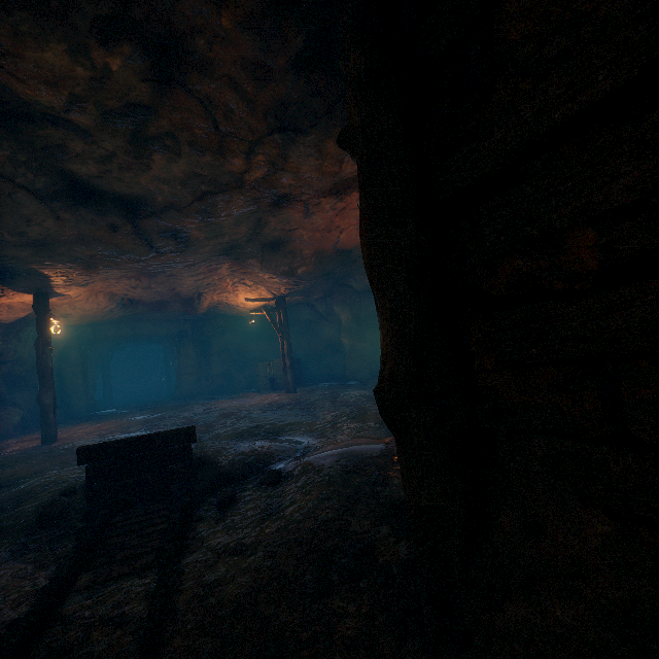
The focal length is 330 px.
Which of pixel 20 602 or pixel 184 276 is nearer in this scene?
pixel 20 602

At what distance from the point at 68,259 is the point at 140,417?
7.70m

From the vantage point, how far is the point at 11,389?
51.4 ft

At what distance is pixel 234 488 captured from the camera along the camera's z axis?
13.2 ft

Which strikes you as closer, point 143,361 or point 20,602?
point 20,602

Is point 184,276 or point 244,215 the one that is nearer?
point 244,215

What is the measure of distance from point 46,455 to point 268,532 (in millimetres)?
7444

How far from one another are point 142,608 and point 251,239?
8.46 meters

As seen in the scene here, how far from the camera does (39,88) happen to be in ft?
12.3

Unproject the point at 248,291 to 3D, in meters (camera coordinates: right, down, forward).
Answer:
(-3.67, -1.71, 14.98)

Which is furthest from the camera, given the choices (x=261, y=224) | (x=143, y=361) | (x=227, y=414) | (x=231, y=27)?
(x=143, y=361)

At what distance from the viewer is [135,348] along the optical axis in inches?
1117

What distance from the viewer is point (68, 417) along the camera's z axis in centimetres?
1848

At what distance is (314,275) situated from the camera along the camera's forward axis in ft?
41.2

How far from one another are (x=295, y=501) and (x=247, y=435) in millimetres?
4170

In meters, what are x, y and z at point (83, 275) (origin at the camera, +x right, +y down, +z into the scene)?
(-7.50, -1.65, 10.06)

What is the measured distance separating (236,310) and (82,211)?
11426 millimetres

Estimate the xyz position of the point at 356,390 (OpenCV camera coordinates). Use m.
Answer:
(1.05, 2.36, 12.69)

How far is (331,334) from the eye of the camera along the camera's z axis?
69.1 ft

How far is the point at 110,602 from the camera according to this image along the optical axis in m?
2.09

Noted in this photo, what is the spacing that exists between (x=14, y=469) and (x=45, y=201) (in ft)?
16.8

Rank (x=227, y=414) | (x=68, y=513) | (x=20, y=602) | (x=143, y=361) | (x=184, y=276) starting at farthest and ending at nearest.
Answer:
(x=143, y=361)
(x=184, y=276)
(x=227, y=414)
(x=68, y=513)
(x=20, y=602)

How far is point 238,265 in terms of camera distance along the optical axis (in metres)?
12.5
